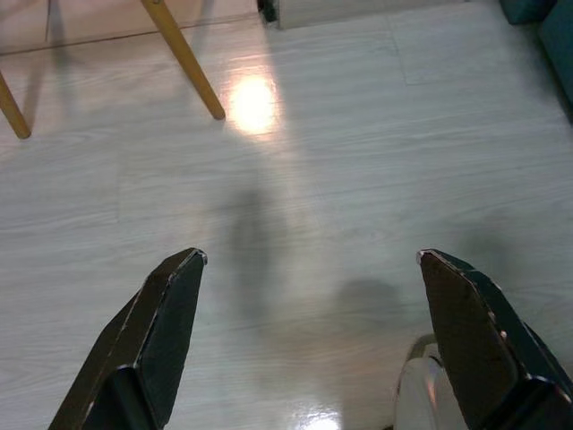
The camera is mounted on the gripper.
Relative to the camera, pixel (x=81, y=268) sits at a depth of 0.552 m.
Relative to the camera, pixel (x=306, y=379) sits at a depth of 0.480 m.
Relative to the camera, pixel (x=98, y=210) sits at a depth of 0.584 m.
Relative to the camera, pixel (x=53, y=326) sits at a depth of 0.521 m.
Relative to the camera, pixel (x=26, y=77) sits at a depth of 0.685 m.
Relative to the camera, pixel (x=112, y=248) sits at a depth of 0.561 m.
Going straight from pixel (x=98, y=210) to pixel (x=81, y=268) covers 0.093 m.
